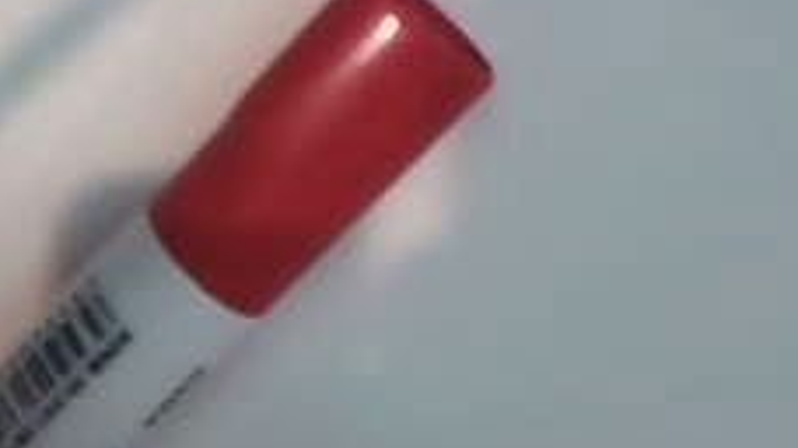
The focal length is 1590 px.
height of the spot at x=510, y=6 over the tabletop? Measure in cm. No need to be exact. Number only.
0
